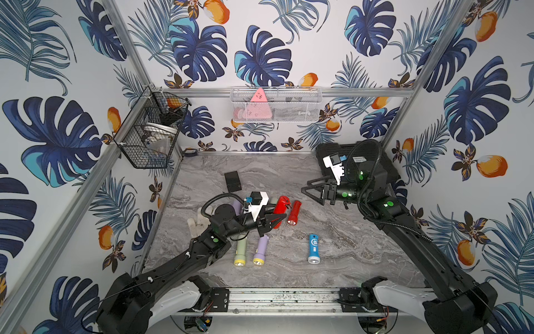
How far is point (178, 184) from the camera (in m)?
1.105
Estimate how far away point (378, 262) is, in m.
0.851
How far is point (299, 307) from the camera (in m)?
0.750
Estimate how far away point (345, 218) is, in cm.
97.9
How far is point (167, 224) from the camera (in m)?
0.959
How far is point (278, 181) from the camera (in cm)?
111.7
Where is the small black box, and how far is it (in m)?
(232, 179), 1.074 m
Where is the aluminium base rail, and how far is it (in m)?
(242, 301), 0.769 m
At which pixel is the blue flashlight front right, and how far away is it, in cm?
(314, 258), 82.0 cm
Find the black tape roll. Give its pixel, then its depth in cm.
(189, 151), 124.0 cm
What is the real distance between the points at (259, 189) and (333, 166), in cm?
52.8
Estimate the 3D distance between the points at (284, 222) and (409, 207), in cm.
61.4
